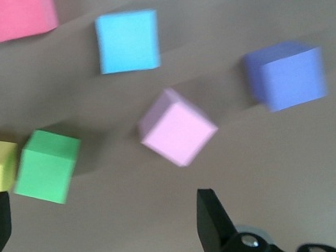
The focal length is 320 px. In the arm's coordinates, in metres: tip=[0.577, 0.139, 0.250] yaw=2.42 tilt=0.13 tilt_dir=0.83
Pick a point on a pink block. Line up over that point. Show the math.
Pink block: pixel (177, 127)
Spot straight below the gripper: (114, 77)
Offset right in the image ~ 0.073 m
Offset up in the image ~ -0.045 m
Image right, in the arm's axes = (cos(yaw), sin(yaw)) = (cos(2.42), sin(2.42)) = (-0.751, 0.661)
Image up, in the arm's axes = (-sin(yaw), cos(yaw)) = (-0.661, -0.751)
Move = offset right * image right + offset up * image up = 0.073 * (-0.751, 0.661) + (-0.045) * (-0.661, -0.751) = (-0.025, 0.082) m
Target = tip + move = (0.577, 0.139) + (-0.025, 0.082) = (0.552, 0.221) m
Length of the move = sqrt((-0.025)**2 + 0.082**2) = 0.086 m
Lined up before moving (within 0.02 m)? 0.086 >= 0.02, so no
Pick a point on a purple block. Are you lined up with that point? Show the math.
Purple block: pixel (285, 75)
Spot straight below the gripper: (114, 77)
Offset right in the image ~ 0.194 m
Offset up in the image ~ 0.014 m
Image right, in the arm's axes = (cos(yaw), sin(yaw)) = (cos(2.42), sin(2.42)) = (-0.751, 0.661)
Image up, in the arm's axes = (-sin(yaw), cos(yaw)) = (-0.661, -0.751)
Move = offset right * image right + offset up * image up = 0.194 * (-0.751, 0.661) + 0.014 * (-0.661, -0.751) = (-0.155, 0.118) m
Target = tip + move = (0.577, 0.139) + (-0.155, 0.118) = (0.422, 0.257) m
Length of the move = sqrt((-0.155)**2 + 0.118**2) = 0.195 m
Lined up (within 0.02 m)? 0.195 >= 0.02, so no
